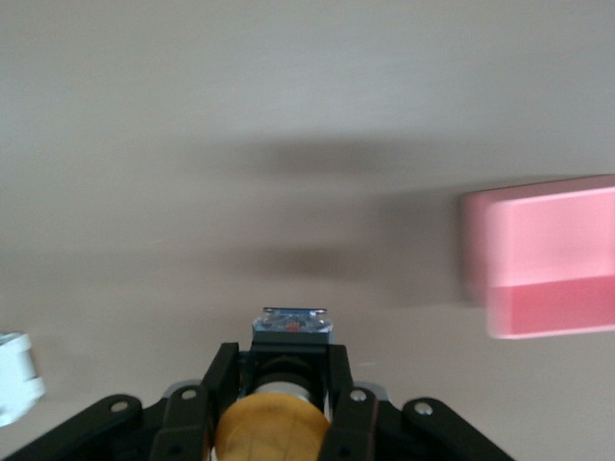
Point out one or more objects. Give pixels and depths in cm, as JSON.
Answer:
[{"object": "yellow button", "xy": [273, 433], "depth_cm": 11.0}, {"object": "pink bin", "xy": [549, 258], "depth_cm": 32.9}]

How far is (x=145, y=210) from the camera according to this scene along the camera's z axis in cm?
33.1

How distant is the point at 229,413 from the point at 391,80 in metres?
0.27

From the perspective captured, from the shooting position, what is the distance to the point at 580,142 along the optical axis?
0.993 feet

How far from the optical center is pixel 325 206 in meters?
0.32

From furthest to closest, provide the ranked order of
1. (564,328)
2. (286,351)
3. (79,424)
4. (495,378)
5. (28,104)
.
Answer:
(495,378)
(28,104)
(564,328)
(286,351)
(79,424)

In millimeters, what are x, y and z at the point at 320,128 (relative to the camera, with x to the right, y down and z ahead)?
(9, -86, 307)

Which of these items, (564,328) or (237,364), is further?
(564,328)

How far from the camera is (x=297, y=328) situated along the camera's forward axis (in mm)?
163

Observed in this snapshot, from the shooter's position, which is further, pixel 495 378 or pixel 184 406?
pixel 495 378

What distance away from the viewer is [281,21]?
0.29 metres

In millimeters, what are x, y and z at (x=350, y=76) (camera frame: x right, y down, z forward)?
(32, -124, 295)

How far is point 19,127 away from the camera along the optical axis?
1.031 ft

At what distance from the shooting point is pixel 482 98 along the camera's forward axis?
0.30 metres

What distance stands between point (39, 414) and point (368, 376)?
13.93 inches

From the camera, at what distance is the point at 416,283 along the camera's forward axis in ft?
1.12

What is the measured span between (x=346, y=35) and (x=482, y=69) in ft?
0.36

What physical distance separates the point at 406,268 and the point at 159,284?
0.760 feet
